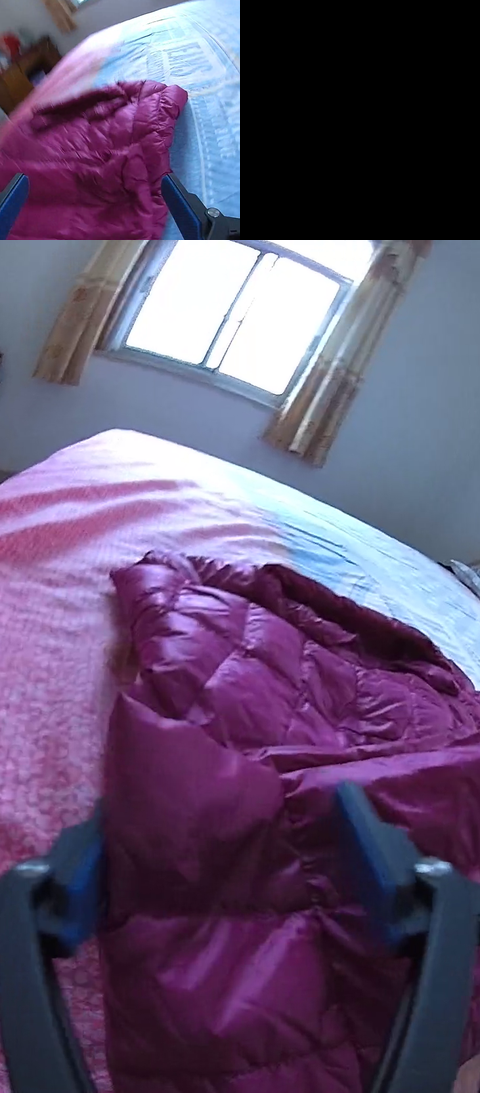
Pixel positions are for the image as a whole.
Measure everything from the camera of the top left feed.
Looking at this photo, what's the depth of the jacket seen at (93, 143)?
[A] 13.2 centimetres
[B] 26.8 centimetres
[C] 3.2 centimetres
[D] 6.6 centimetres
[B]

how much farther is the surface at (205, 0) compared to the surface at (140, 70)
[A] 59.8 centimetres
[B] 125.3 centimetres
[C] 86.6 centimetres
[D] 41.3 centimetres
[D]

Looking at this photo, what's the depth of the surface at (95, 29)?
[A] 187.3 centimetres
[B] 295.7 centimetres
[A]

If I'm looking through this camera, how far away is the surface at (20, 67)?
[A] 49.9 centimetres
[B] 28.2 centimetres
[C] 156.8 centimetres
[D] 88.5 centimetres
[C]

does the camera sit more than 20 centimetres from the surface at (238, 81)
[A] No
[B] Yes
[B]

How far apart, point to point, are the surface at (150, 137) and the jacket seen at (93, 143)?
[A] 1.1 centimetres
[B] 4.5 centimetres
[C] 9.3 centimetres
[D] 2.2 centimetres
[C]

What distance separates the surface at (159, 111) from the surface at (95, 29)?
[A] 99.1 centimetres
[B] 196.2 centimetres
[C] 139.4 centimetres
[B]

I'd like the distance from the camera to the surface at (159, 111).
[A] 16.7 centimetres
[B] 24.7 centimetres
[B]

